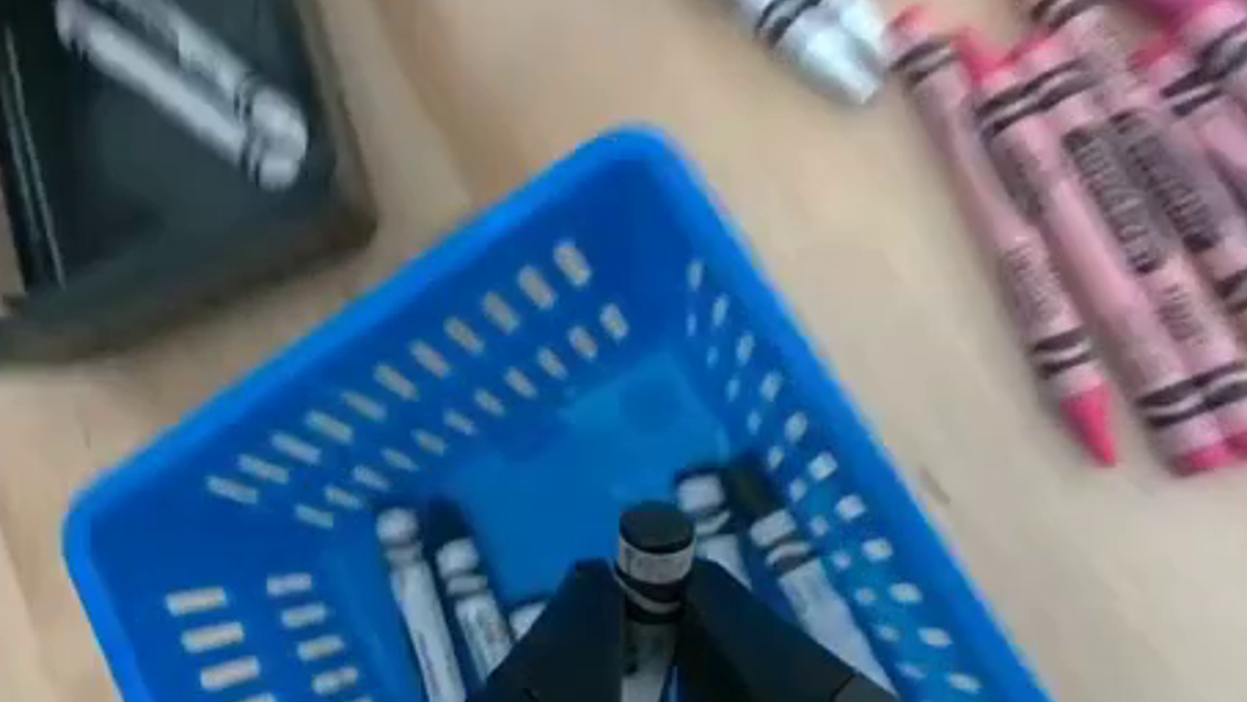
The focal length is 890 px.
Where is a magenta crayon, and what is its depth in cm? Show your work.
Pixel: (1025, 147)
Endpoints: (963, 33), (1205, 469)
Apparent size = sqrt((1205 - 963)^2 + (469 - 33)^2) = 499 px
Physical size ≈ 9.0 cm
Distance = focal length * physical size / apparent size = 890 * 9.0 / 499 = 16.1 cm
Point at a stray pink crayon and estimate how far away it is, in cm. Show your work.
Pixel: (926, 61)
Endpoints: (908, 13), (1116, 459)
Apparent size = sqrt((1116 - 908)^2 + (459 - 13)^2) = 492 px
Physical size ≈ 9.2 cm
Distance = focal length * physical size / apparent size = 890 * 9.2 / 492 = 16.6 cm
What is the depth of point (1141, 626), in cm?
15.4
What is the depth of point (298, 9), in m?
0.178
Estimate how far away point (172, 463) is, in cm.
13.8
